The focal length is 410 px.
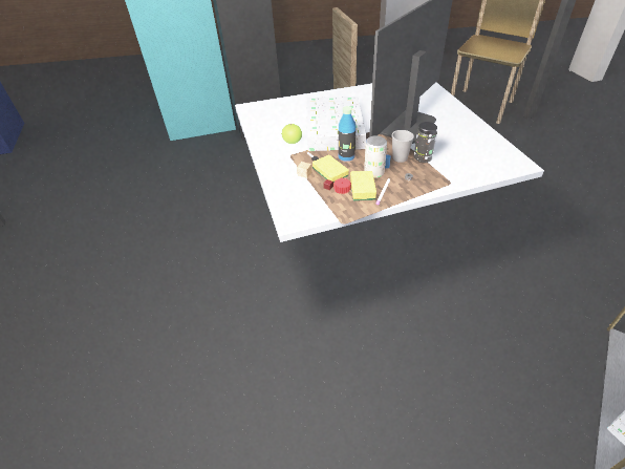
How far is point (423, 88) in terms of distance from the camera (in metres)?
1.483

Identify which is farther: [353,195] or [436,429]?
[436,429]

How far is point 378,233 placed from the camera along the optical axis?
2.133 meters

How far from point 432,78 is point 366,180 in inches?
24.57

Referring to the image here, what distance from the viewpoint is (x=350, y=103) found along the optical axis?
1.517 meters

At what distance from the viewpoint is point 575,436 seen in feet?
4.598

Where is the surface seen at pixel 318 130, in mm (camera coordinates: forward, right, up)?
(1387, 24, 363)

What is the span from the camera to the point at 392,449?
1422 millimetres

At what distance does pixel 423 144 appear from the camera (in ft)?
4.170

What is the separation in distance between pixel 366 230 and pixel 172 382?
1.129m

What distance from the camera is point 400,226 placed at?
2.163 metres

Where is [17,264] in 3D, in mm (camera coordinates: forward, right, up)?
(2110, -1422, -137)

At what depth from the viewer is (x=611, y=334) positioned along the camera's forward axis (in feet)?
5.363

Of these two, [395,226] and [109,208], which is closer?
[395,226]

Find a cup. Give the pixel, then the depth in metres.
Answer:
(402,146), 1.280 metres

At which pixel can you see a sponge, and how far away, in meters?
(363,186), 1.203 meters

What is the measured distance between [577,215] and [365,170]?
5.165 ft

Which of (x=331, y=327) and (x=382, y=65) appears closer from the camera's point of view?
(x=382, y=65)

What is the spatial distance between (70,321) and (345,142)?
4.704 feet
